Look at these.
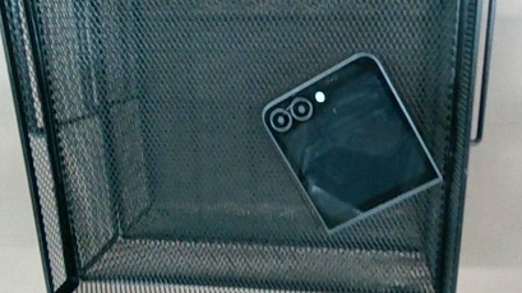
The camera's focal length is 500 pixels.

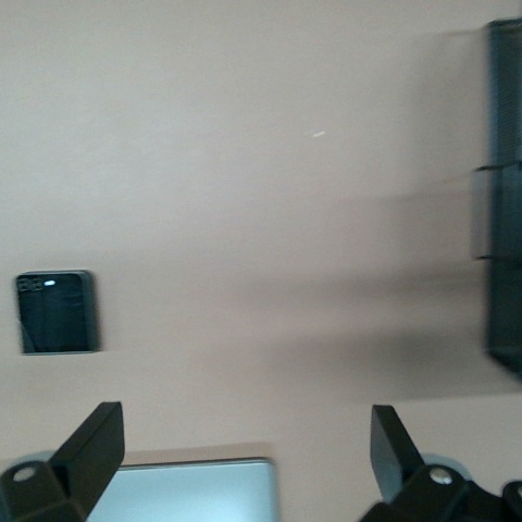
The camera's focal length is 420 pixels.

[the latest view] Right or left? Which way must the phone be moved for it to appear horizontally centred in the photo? right
